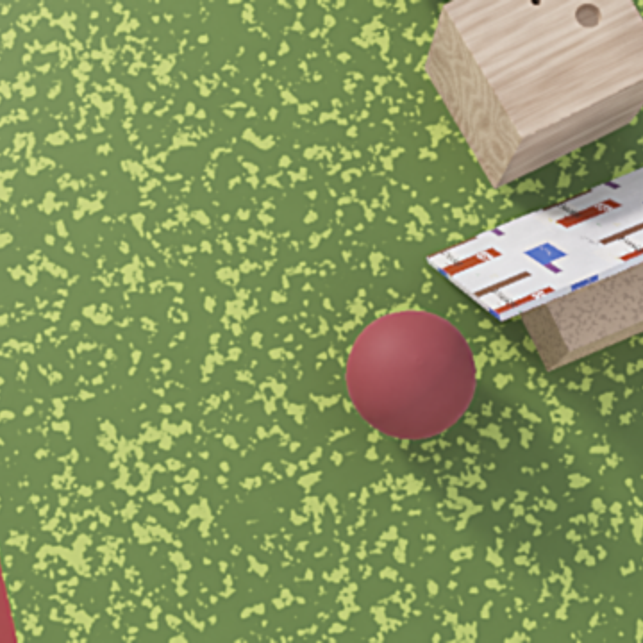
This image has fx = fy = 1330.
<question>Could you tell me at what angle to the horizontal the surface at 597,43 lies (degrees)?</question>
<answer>0 degrees</answer>
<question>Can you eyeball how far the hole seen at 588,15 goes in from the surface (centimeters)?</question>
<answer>0.6 centimeters</answer>
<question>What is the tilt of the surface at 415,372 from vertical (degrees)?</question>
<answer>80 degrees</answer>
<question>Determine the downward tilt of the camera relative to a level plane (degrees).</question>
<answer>76 degrees</answer>
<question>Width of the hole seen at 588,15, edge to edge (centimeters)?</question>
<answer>1.4 centimeters</answer>
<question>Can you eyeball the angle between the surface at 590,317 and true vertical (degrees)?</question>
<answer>90 degrees</answer>
